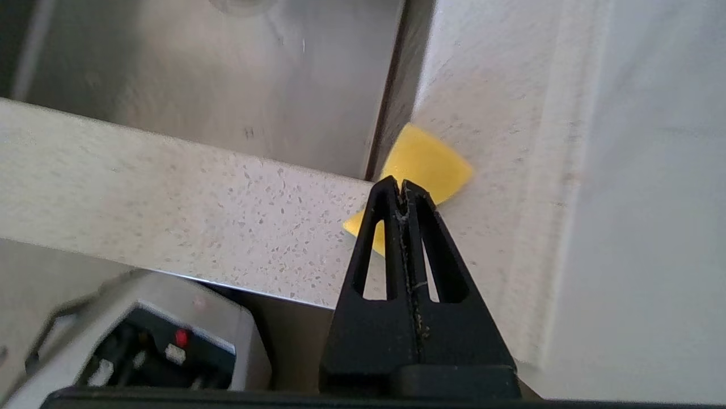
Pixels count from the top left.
Q1. Can you estimate how far the surface at [347, 49] is from the surface at [514, 303], in mm? Format: JSON
A1. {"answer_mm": 421}

Q2. Compute the depth of the surface at [514, 303] in camera coordinates. Use mm. Format: JSON
A2. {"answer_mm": 273}

Q3. Can you tell me which is farther away, the surface at [506, 146] or the surface at [259, 150]? Format: JSON
A3. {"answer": "surface at [259, 150]"}

Q4. Measure the straight-line distance from the surface at [492, 178] to the surface at [506, 146]. Use mm. Format: JSON
A4. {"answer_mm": 29}

Q5. Range to the surface at [347, 49], in mm? Format: JSON
A5. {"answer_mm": 535}

Q6. Looking at this photo, what's the depth of the surface at [54, 26], in mm? Format: JSON
A6. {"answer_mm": 487}

Q7. What's the camera's distance to the surface at [492, 178], in mm? Format: JSON
A7. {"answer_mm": 285}

